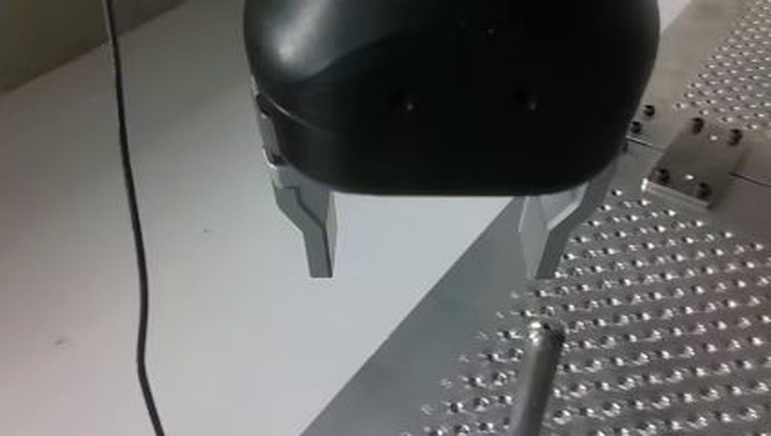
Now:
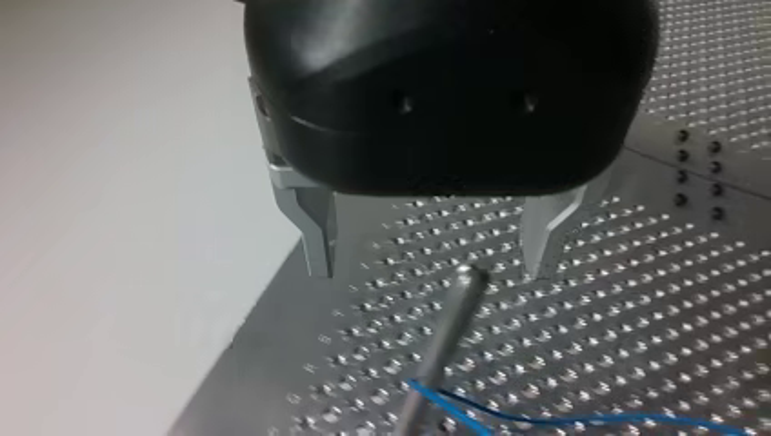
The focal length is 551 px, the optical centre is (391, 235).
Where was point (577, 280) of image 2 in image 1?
[754, 365]
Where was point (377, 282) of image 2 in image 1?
[510, 334]
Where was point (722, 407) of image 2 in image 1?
out of view
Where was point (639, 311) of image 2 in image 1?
out of view
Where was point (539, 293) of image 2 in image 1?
[701, 373]
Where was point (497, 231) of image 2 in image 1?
[659, 296]
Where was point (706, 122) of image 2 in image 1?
out of view
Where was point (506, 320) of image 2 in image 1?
[653, 398]
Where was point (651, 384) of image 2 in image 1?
out of view
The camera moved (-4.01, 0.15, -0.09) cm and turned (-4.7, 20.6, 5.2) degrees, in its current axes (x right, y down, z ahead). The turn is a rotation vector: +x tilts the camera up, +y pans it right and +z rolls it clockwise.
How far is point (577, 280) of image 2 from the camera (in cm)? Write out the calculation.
Same point in image 1: (754, 365)
Lens distortion: small
Without the rotation = (754, 365) rotated by (4.7, -20.6, -5.2) degrees = (520, 283)
Parallax in x = 520 − 577 = -57 px
Pixels from centre = 520 − 391 = 129 px
Depth = (focal length × move right − pixels from centre × move ahead) / parallax = (551 × (-4.01) − 129 × (-0.09)) / (-57) = (-2209.51 − (-11.61)) / (-57) = -2197.9 / (-57) = 38.6 cm
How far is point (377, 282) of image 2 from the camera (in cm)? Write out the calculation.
Same point in image 1: (510, 334)
Lens distortion: small
Without the rotation = (510, 334) rotated by (4.7, -20.6, -5.2) degrees = (316, 285)
Parallax in x = 316 − 377 = -61 px
Pixels from centre = 316 − 391 = -75 px
Depth = (focal length × move right − pixels from centre × move ahead) / parallax = (551 × (-4.01) − (-75) × (-0.09)) / (-61) = (-2209.51 − 6.75) / (-61) = -2216.26 / (-61) = 36.3 cm
